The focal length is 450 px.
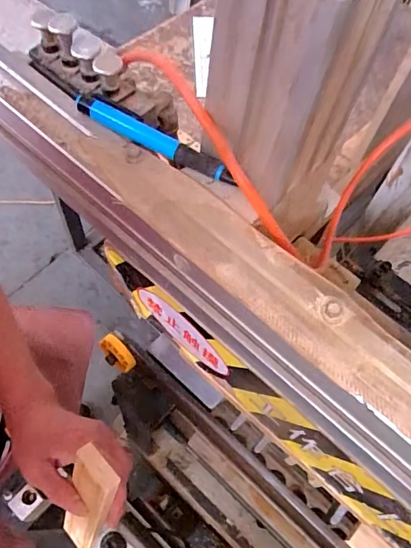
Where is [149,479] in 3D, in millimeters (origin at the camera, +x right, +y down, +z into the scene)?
(-139, 502, 1027)

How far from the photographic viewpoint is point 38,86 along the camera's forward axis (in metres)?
0.317

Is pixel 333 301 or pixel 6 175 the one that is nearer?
pixel 333 301

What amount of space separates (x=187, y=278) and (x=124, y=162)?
83mm

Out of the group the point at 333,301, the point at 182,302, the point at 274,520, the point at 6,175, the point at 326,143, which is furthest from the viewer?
the point at 6,175

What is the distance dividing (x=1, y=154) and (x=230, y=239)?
5.195ft

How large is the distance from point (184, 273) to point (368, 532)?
30.6 cm

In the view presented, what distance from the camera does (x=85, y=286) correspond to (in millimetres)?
1488

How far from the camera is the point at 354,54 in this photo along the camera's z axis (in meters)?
0.239

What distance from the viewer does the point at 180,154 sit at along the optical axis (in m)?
0.290

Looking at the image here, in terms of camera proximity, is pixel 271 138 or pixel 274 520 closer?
pixel 271 138

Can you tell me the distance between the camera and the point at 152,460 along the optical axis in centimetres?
87.3

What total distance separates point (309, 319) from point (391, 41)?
1.051 m

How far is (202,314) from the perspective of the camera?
32.1cm

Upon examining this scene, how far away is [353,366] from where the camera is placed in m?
0.237

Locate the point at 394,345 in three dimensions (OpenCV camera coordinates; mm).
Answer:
(101, 40, 243)

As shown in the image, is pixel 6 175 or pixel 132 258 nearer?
pixel 132 258

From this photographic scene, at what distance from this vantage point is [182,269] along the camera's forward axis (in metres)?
0.296

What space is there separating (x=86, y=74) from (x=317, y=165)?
0.166m

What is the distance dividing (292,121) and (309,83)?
23 millimetres

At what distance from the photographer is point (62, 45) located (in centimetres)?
31.1

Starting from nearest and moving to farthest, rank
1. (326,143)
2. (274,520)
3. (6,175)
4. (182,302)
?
1. (326,143)
2. (182,302)
3. (274,520)
4. (6,175)

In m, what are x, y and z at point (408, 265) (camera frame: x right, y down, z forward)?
(0.307, -0.006, 0.704)
